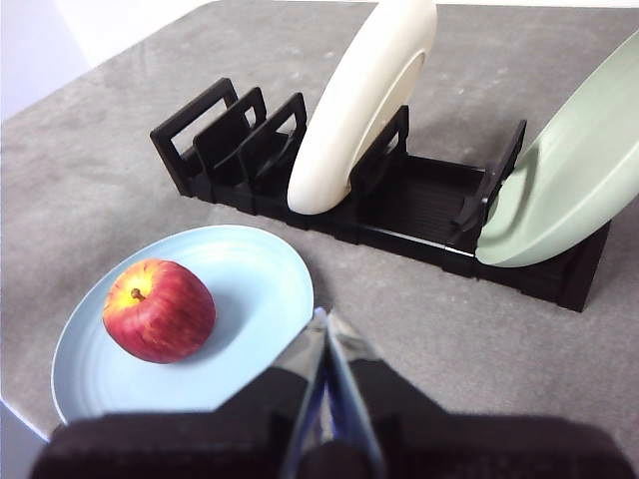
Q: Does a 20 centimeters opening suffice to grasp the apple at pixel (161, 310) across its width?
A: yes
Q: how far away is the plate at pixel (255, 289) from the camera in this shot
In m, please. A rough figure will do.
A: about 0.38 meters
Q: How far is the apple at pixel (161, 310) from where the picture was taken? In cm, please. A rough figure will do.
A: about 30 centimeters
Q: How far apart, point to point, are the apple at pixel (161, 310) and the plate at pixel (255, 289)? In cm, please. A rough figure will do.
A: about 9 centimeters
